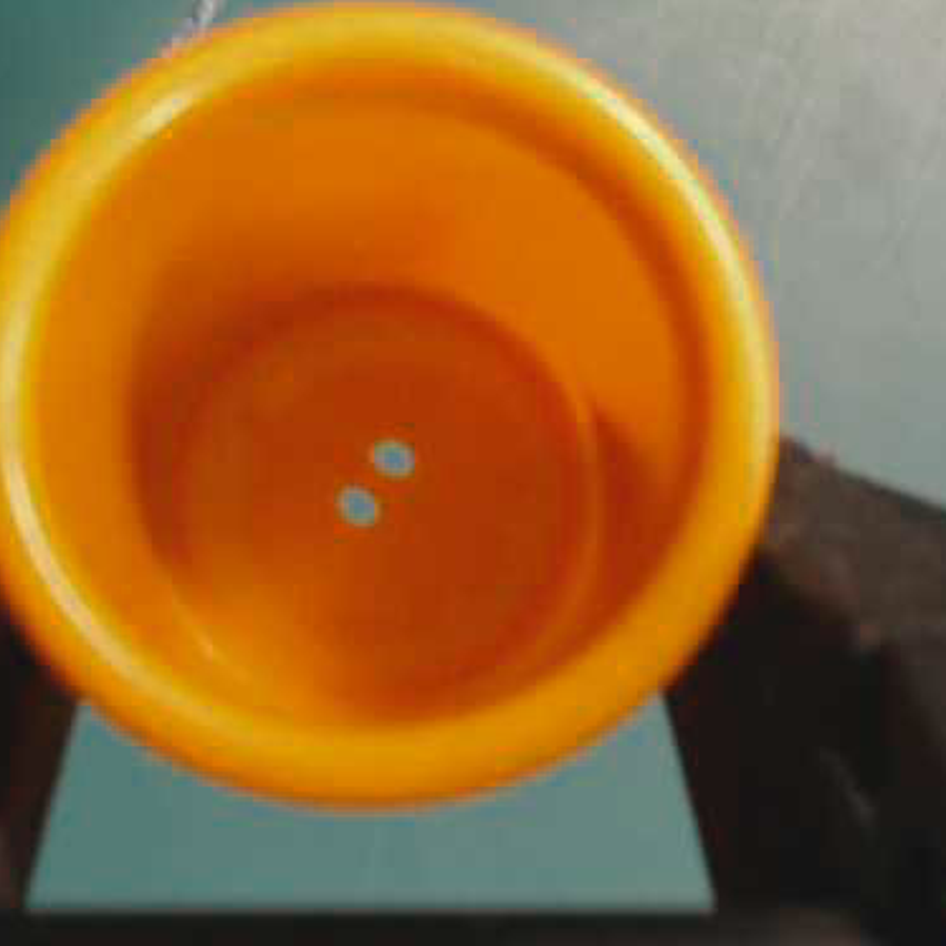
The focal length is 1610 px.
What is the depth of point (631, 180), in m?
0.115
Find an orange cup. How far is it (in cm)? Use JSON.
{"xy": [365, 398], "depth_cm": 15.8}
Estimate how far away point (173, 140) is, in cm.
11.5
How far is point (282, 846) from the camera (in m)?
0.318
